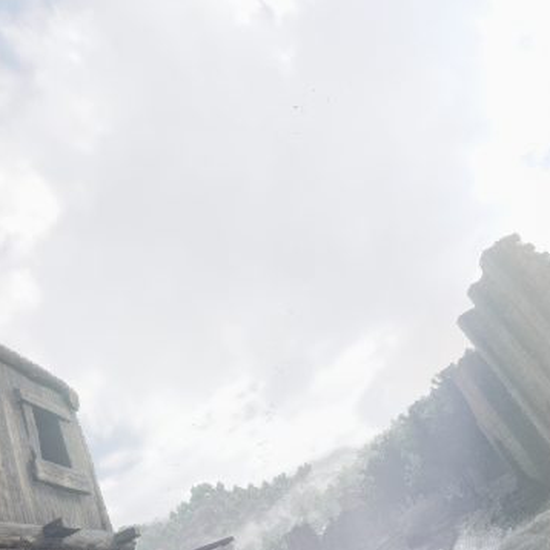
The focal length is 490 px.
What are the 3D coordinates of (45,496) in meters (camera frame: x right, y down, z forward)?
(-3.00, 2.95, 6.89)

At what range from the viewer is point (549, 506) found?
102ft

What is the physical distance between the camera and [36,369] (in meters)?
8.41

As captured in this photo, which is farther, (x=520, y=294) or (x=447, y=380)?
(x=447, y=380)

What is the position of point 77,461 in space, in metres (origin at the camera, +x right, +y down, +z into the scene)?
(-3.07, 2.96, 8.18)

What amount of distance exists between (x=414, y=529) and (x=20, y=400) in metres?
62.2

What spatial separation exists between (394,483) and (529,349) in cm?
5083

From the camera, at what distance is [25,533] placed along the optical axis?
5.87 meters

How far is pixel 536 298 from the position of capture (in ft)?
79.9

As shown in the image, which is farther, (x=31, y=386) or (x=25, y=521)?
(x=31, y=386)

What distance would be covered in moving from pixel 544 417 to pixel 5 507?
3215 centimetres

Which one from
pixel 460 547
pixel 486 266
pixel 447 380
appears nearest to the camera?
pixel 486 266

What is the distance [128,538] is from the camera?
25.4ft

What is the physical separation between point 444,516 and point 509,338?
35.7 metres

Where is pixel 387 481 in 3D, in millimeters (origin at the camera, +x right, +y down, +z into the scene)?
(16966, 30224, 71311)

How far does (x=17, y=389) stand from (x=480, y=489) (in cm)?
6953

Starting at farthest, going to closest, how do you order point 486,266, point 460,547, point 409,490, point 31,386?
point 409,490, point 460,547, point 486,266, point 31,386

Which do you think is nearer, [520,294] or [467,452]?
[520,294]

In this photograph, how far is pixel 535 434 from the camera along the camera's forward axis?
3452cm

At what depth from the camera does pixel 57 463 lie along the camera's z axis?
7.90 metres

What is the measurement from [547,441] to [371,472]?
1819 inches

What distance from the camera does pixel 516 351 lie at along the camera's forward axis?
28.4 metres

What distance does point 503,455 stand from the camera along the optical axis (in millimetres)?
39305
